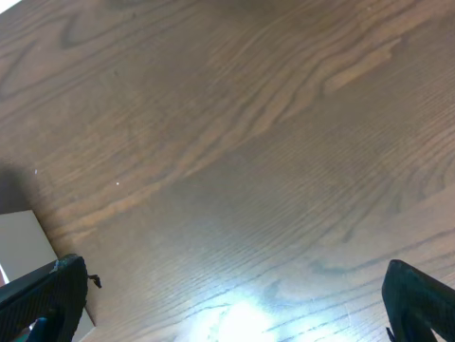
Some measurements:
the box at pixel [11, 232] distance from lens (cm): 38.4
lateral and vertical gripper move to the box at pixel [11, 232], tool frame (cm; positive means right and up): -27.8, -16.0
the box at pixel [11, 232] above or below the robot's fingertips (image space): above
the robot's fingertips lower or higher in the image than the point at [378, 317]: higher
